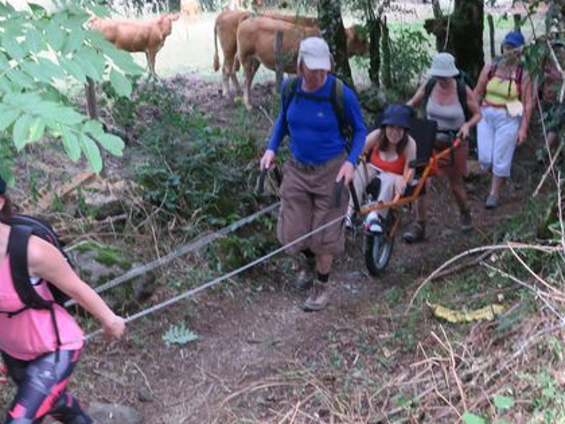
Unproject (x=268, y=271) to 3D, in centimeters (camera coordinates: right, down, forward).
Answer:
(-13, 56, 721)

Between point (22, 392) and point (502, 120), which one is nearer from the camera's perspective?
point (22, 392)

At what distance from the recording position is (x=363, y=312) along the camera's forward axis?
6.11 m

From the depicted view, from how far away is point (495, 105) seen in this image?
819 cm

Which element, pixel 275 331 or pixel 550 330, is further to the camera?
pixel 275 331

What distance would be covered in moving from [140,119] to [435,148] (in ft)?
11.6

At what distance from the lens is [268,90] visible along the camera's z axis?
1267 cm

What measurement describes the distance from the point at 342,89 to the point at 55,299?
303 centimetres

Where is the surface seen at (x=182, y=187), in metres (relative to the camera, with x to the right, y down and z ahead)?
(-0.96, -0.23, 7.31)

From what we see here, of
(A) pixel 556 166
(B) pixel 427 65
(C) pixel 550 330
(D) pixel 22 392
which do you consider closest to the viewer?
(D) pixel 22 392

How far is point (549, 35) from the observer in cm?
488

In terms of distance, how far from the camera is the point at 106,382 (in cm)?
530

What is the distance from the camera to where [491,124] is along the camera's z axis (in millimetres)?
8302

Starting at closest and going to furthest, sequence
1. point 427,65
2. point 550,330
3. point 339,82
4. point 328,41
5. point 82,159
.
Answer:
point 550,330, point 339,82, point 82,159, point 328,41, point 427,65

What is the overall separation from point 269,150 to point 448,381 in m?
2.52

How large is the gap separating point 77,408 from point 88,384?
124 centimetres

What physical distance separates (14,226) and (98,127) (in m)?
0.84

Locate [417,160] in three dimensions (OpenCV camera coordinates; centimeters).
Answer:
(119, -45, 677)

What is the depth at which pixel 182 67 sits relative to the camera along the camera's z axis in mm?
13777

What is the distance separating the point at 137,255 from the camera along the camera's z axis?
669cm

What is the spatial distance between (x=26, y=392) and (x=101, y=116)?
222 inches

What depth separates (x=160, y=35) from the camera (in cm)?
1252
